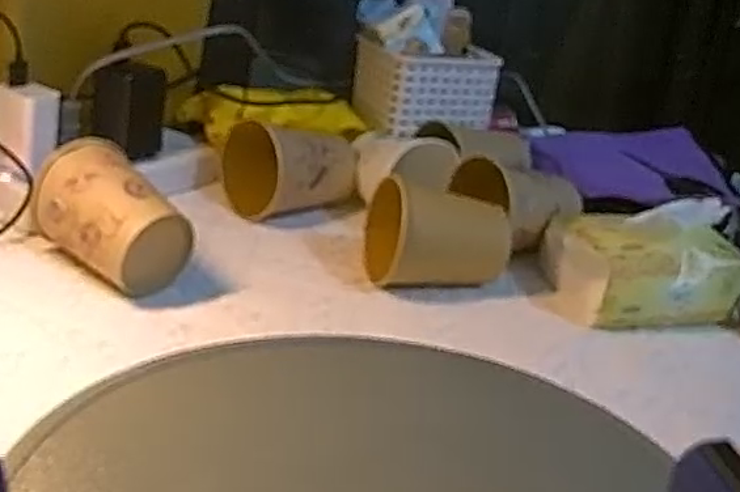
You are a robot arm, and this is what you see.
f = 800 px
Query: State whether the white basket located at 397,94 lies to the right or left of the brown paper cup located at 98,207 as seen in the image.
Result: Right
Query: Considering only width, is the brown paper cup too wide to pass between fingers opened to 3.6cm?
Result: Yes
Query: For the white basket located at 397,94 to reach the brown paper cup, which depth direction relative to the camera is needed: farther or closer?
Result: Closer
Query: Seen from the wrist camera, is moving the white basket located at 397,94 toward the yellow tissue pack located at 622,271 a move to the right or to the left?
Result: Right
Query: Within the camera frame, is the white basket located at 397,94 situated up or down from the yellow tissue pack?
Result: Up
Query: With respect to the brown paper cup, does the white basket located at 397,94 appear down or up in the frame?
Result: Up
